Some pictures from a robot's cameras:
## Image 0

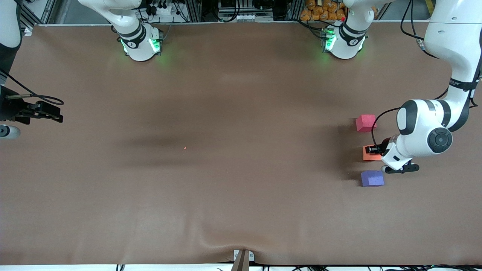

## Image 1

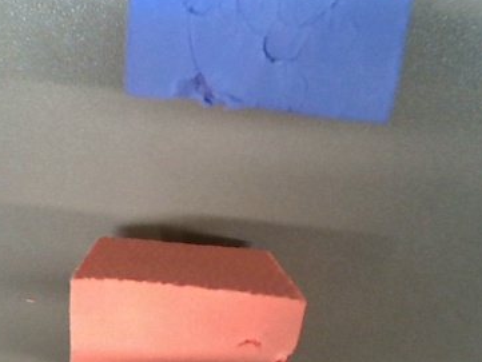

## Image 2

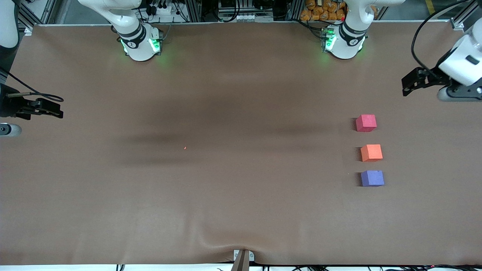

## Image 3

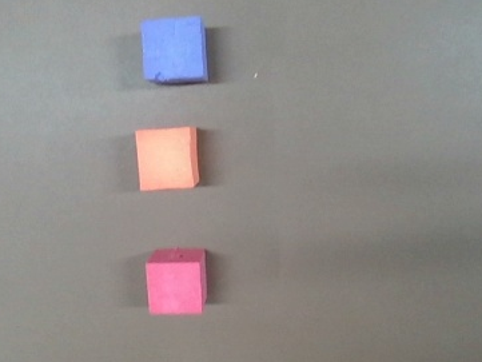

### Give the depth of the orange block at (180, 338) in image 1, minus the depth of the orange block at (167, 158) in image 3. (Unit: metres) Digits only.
-0.416

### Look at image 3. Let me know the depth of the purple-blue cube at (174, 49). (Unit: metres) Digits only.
0.530

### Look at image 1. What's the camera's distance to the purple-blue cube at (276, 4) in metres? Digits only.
0.117

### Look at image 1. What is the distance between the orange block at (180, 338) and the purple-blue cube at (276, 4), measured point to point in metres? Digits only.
0.081

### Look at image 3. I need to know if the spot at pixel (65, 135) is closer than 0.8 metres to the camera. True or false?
true

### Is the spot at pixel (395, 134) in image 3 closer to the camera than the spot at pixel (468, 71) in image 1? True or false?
false

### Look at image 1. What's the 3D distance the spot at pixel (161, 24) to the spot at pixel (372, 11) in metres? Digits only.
0.047

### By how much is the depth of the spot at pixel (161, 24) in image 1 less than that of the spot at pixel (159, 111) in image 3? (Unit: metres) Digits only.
0.478

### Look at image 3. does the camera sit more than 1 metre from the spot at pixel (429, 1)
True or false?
false

